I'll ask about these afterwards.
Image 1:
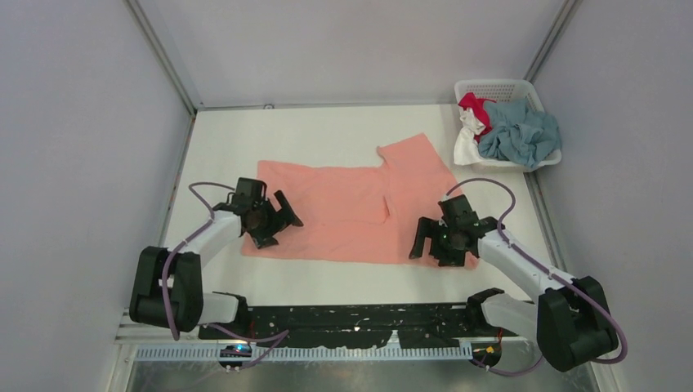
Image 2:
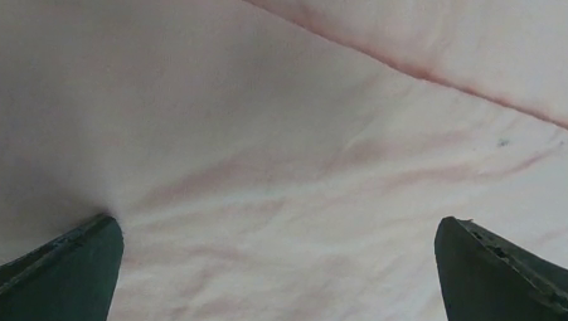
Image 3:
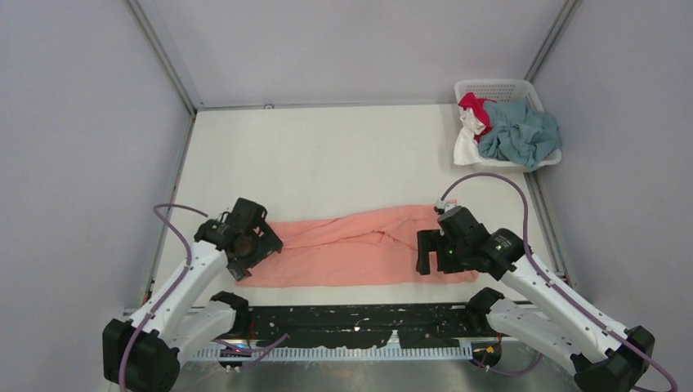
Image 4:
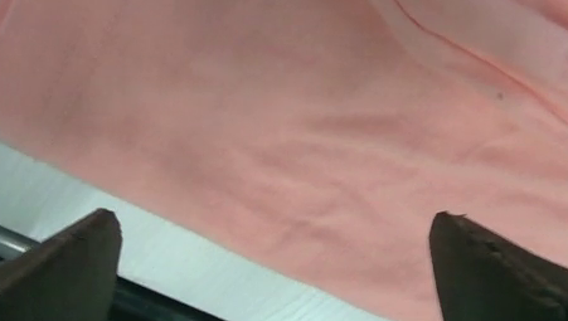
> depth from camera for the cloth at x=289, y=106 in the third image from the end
152 mm
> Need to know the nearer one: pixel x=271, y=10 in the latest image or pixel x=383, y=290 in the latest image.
pixel x=271, y=10 in the latest image
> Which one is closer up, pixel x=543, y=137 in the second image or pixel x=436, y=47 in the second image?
pixel x=436, y=47 in the second image
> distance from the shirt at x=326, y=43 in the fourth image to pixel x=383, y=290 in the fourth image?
127 mm
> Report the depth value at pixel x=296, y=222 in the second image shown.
182 mm
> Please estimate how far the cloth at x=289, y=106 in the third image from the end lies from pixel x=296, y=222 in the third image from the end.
47 mm
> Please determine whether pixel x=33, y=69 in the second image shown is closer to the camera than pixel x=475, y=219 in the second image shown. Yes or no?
yes
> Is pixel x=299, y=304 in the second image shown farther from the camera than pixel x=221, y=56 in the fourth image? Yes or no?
yes
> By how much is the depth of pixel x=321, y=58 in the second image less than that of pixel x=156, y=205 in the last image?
58 mm
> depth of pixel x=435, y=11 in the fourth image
172 mm
